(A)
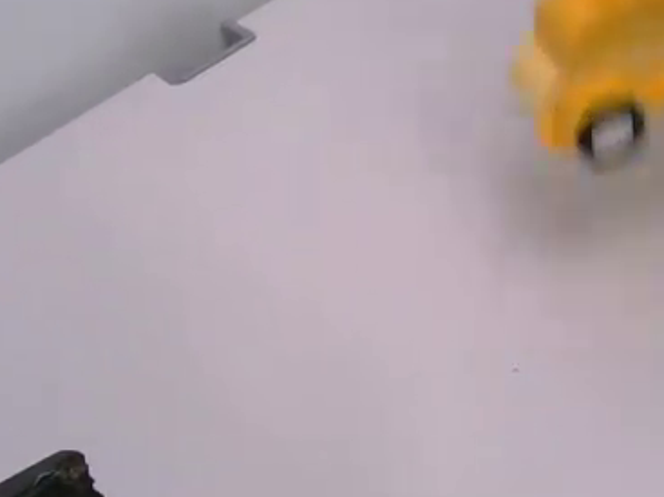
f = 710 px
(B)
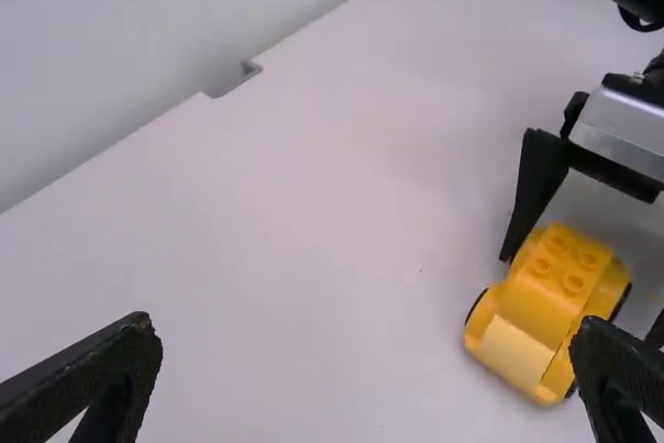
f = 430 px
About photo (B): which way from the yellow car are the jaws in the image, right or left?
left

